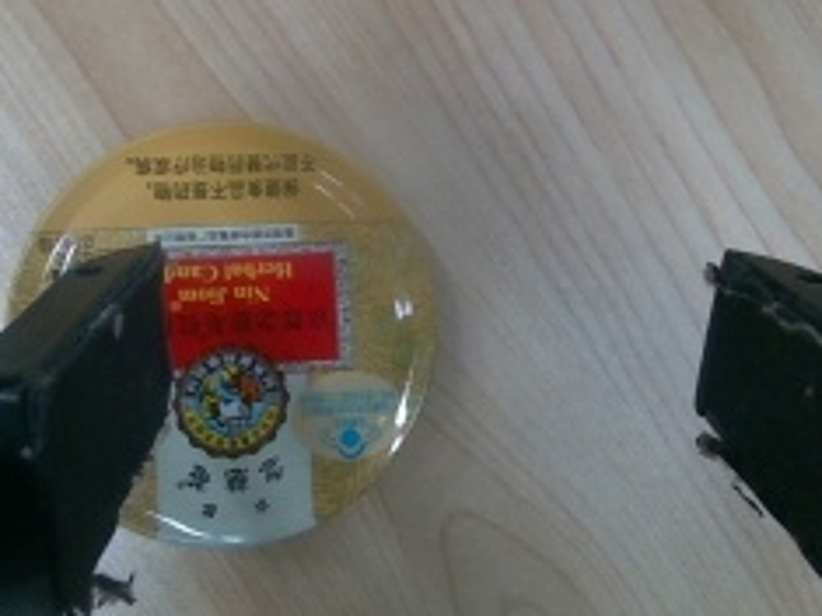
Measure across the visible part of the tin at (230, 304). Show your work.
Actual size ≈ 6.9 cm
Edge pixels: (140, 137), (342, 510)
Size in the image = √((342 - 140)² + (510 - 137)²) = 424 px
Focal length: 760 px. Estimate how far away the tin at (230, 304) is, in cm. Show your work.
Depth = focal length × actual size / size in the image = 760 × 6.9 / 424 = 12.4 cm
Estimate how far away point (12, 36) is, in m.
0.14
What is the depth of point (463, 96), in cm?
15.9
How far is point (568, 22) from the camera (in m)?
0.16
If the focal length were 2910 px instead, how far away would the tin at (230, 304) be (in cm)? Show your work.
Depth = focal length × actual size / size in the image = 2910 × 6.9 / 424 = 47.4 cm
